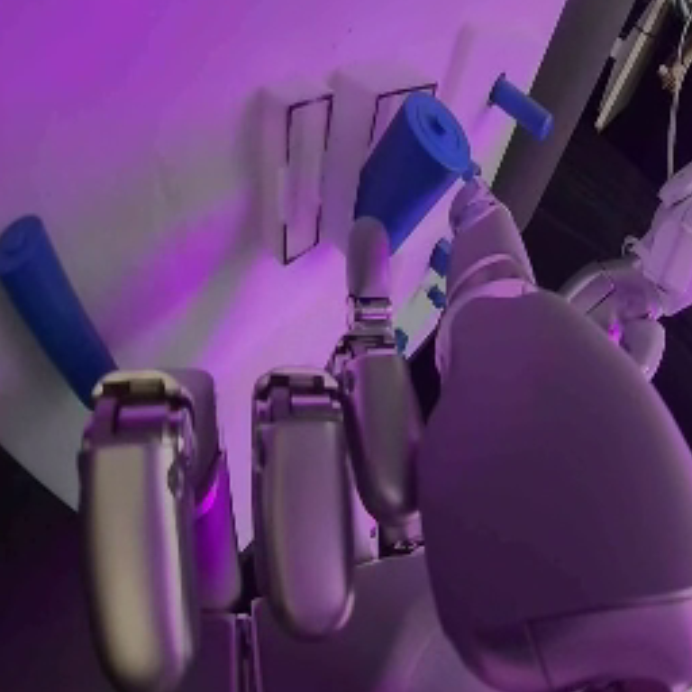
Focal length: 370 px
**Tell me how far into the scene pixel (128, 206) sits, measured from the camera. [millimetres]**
94 millimetres

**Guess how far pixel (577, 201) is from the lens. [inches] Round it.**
54 inches

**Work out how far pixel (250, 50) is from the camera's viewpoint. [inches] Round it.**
4 inches

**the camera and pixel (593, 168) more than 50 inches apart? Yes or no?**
yes

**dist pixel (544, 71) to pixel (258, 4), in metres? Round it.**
0.31 metres

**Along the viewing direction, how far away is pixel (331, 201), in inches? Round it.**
6 inches

